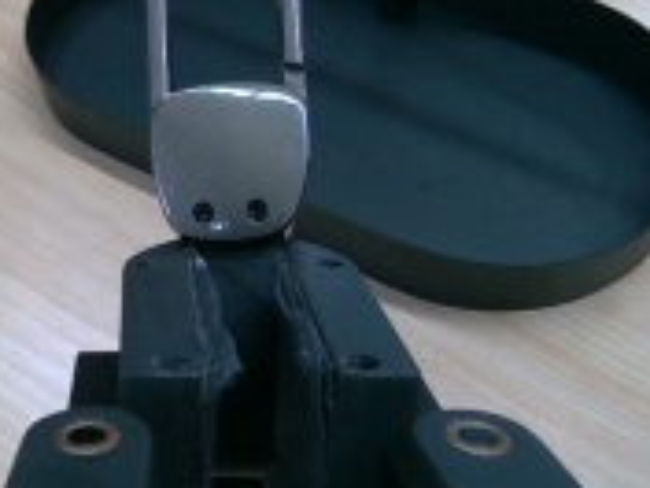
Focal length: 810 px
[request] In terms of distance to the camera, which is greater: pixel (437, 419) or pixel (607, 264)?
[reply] Depth comparison of pixel (437, 419) and pixel (607, 264): the farther is pixel (607, 264).
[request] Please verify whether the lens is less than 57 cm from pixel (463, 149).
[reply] yes
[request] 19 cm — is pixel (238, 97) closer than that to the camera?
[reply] yes
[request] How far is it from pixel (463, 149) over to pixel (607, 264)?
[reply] Between pixel (463, 149) and pixel (607, 264), the distance is 8.1 cm.
